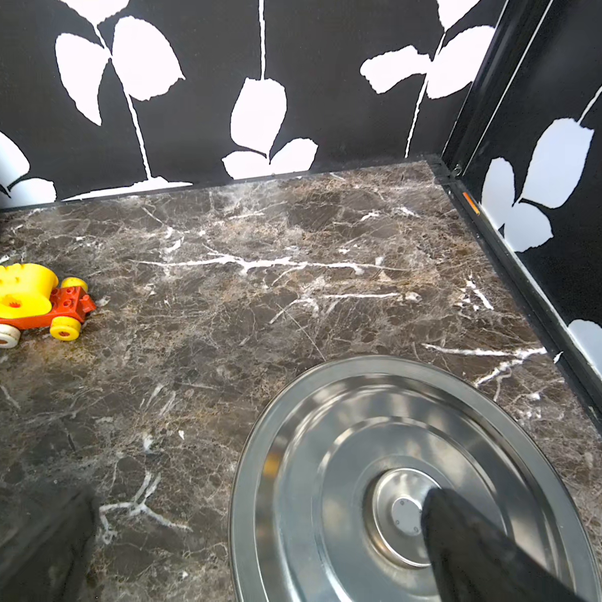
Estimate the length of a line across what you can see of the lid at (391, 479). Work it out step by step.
Physical size ≈ 26.1 cm
Edge pixels: (236, 479), (559, 479)
Apparent size = 559 − 236 = 323 px
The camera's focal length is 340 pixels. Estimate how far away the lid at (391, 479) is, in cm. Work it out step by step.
Depth = focal length × physical size / apparent size = 340 × 26.1 / 323 = 27.5 cm
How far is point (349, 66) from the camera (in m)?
0.42
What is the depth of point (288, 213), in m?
0.45
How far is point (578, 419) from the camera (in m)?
0.30
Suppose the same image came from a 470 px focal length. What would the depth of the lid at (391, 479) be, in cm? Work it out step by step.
Depth = focal length × physical size / apparent size = 470 × 26.1 / 323 = 38.0 cm
